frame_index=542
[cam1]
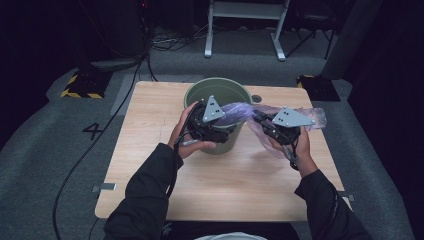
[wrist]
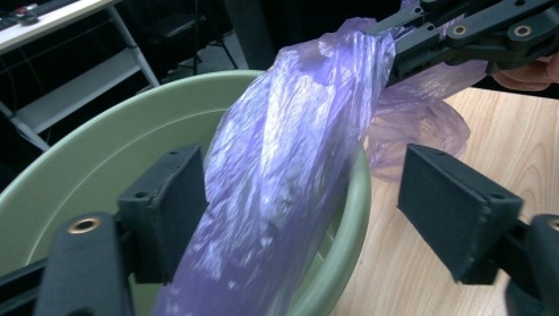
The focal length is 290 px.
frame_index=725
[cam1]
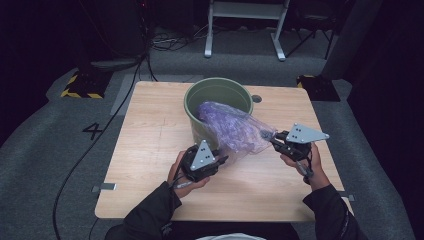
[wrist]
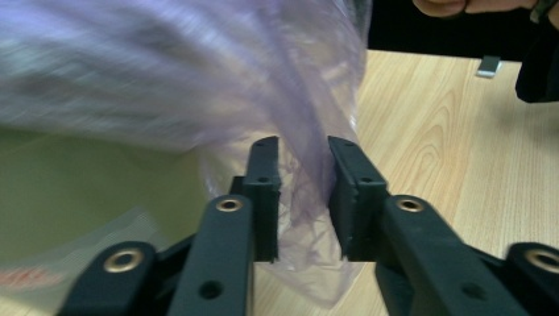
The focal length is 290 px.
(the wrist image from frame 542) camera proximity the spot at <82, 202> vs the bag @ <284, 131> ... the bag @ <284, 131>
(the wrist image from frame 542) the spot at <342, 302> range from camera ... 27 centimeters
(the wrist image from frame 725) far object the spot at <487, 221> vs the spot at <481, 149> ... the spot at <481, 149>
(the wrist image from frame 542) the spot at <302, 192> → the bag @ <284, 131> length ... 3 centimeters
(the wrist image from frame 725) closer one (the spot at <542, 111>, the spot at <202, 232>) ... the spot at <202, 232>
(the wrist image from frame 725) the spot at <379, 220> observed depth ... 8 centimeters
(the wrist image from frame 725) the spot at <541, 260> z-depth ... 6 centimeters
